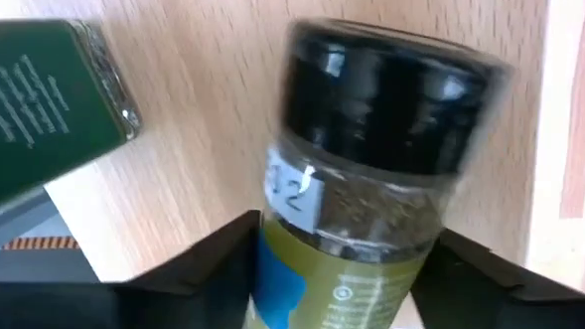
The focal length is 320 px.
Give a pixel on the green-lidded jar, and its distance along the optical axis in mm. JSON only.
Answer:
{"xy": [48, 99], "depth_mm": 86}

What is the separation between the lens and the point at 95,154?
9.7 cm

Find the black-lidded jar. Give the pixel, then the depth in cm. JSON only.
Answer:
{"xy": [365, 189], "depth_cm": 6.2}

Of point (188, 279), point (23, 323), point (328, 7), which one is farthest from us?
point (328, 7)

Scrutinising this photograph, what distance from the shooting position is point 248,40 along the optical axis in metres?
0.092

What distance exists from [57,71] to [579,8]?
12.9 centimetres

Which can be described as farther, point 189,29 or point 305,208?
point 189,29

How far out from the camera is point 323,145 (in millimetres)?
62

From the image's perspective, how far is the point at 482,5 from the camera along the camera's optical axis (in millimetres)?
74

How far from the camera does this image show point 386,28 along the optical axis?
0.260ft

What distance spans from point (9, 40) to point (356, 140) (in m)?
0.087

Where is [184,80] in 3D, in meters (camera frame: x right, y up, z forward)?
(-0.034, 0.027, 0.103)

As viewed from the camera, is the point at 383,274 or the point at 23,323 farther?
the point at 383,274

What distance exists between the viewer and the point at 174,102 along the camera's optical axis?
0.354 feet

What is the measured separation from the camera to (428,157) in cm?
6.0

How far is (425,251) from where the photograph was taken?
7.2 cm

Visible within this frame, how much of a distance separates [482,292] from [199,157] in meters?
0.092

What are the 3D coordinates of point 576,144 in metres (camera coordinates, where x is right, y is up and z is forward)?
(0.073, 0.005, 0.080)

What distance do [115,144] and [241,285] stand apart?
6.4 centimetres
